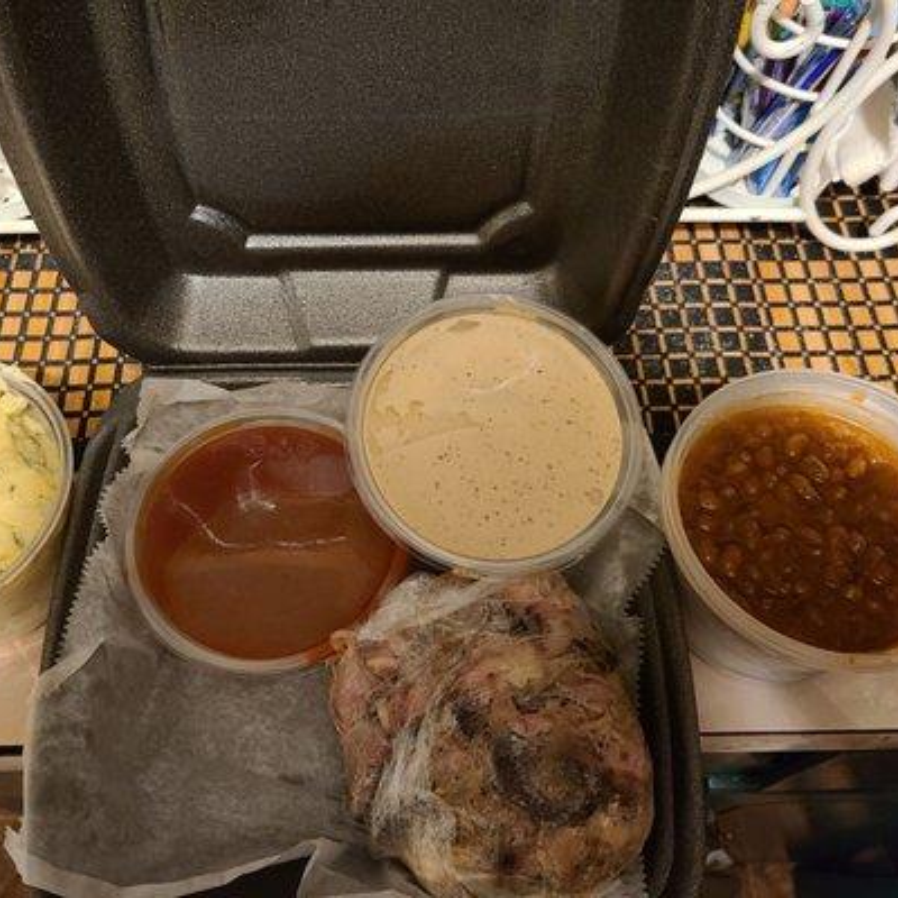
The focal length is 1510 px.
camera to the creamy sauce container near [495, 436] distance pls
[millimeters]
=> The camera sees the creamy sauce container near [495, 436] at a depth of 561 mm.
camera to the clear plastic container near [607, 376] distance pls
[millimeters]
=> The camera sees the clear plastic container near [607, 376] at a depth of 571 mm.
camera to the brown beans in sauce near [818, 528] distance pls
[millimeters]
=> The camera sees the brown beans in sauce near [818, 528] at a depth of 578 mm.
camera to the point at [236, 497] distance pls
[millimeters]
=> The camera sees the point at [236, 497] at a depth of 577 mm.
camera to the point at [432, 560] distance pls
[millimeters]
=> The camera sees the point at [432, 560] at a depth of 542 mm.
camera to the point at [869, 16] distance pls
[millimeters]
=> The camera sees the point at [869, 16] at a depth of 607 mm.
